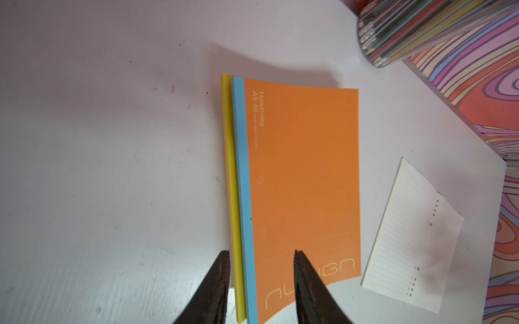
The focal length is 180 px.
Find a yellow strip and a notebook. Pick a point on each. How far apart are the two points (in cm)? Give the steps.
Yellow strip: at (226, 78), depth ≈ 15.4 cm
Notebook: at (406, 272), depth ≈ 33.4 cm
Offset in the image plane ≈ 39.6 cm
Depth offset = 33.4 − 15.4 = 18.0 cm
Total distance = √(offset in the image plane² + depth offset²) = √(39.6² + 18.0²) = 43.5 cm
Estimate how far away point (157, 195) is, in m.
0.16
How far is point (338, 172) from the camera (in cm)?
20.7
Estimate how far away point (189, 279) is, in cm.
17.1
